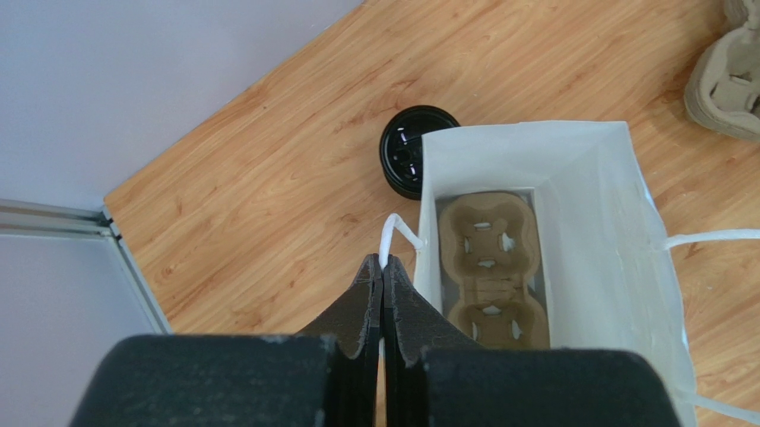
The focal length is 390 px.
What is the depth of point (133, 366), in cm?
3.2
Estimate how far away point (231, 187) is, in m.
0.532
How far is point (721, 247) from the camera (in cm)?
42.9
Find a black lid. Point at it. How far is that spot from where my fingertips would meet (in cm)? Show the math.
Where the fingertips would meet: pixel (383, 266), depth: about 14.9 cm
Black lid: pixel (423, 119), depth: about 39.7 cm
Ahead = object depth - fingertip depth = 39.7 - 14.9 = 24.8 cm
Right of the fingertips: about 4.0 cm
Down from the fingertips: about -12.0 cm
Straight-line distance = sqrt(ahead^2 + right^2 + down^2) = sqrt(24.8^2 + 4.0^2 + (-12.0)^2) = 27.8 cm
